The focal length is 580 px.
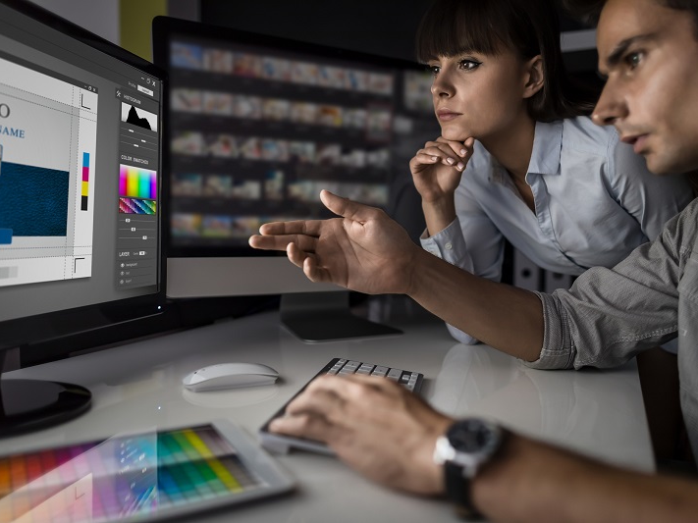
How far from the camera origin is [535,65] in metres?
1.39

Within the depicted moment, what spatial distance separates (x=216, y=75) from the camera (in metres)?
1.21

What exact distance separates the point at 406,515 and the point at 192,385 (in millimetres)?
433

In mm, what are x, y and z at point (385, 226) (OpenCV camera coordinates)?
(64, -62, 1024)

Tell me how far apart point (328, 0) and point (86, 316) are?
5.29 feet

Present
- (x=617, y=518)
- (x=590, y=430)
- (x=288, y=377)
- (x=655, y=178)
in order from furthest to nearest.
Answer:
(x=655, y=178)
(x=288, y=377)
(x=590, y=430)
(x=617, y=518)

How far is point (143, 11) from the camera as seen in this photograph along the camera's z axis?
1.68 meters

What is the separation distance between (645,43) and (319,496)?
742 millimetres

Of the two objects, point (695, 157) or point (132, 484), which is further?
point (695, 157)

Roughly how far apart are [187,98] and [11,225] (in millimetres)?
571

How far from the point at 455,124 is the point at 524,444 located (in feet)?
3.30

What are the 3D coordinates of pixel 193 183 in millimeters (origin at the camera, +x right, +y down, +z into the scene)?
(-318, -159, 1197)

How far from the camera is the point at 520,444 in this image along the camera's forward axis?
1.67 feet

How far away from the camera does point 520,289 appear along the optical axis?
1077 mm

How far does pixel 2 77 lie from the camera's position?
2.19 feet

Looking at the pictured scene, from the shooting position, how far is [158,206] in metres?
0.95

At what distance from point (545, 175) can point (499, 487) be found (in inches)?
40.5

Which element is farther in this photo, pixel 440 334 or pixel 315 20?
pixel 315 20

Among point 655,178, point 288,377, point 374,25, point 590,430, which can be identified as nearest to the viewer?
point 590,430

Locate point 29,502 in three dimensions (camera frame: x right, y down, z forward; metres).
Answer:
(-0.27, 0.21, 0.50)

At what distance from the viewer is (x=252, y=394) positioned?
83 centimetres

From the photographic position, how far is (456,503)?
1.63 ft

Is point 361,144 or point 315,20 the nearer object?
point 361,144
